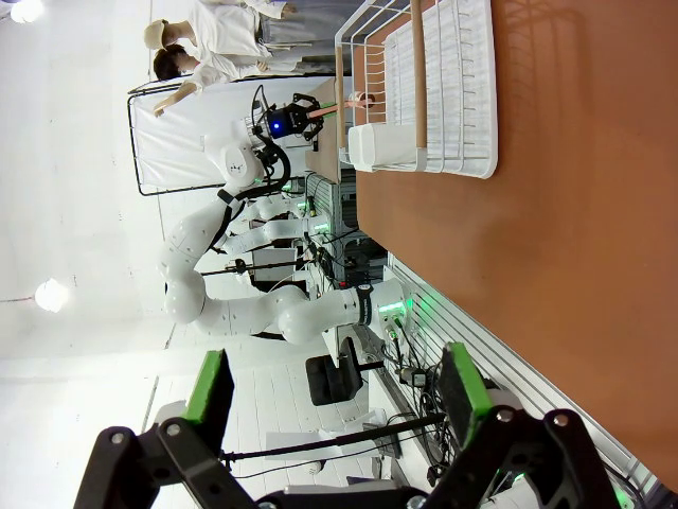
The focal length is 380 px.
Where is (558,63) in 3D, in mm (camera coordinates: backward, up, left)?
(-373, 245, -270)

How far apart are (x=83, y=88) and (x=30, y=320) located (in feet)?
9.405

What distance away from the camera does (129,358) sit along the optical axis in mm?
3543

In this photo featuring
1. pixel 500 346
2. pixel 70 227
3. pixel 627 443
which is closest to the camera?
pixel 627 443

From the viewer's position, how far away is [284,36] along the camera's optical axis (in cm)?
168.0

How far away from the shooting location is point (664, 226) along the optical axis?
0.892 feet

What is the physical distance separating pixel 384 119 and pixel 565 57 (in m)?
0.668

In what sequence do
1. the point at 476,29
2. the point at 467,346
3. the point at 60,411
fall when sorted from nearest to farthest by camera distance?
the point at 476,29, the point at 467,346, the point at 60,411

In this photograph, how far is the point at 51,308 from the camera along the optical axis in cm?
345.8

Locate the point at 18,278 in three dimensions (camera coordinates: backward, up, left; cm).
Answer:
(-341.8, -19.5, 383.0)

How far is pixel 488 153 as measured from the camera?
0.523 metres

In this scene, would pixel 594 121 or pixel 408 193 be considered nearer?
pixel 594 121

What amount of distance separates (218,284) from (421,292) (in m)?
3.096

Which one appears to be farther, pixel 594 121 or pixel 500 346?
pixel 500 346

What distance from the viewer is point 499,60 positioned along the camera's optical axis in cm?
48.7

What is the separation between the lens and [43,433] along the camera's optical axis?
8.293 ft

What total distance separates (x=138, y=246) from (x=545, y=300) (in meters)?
4.031

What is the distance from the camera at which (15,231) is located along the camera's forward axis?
127.61 inches

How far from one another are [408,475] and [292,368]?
2531 mm

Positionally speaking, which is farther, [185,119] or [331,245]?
[185,119]

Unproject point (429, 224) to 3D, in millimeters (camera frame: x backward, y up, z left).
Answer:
(-794, 80, -190)

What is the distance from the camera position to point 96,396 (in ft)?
9.986

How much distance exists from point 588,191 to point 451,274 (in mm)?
373
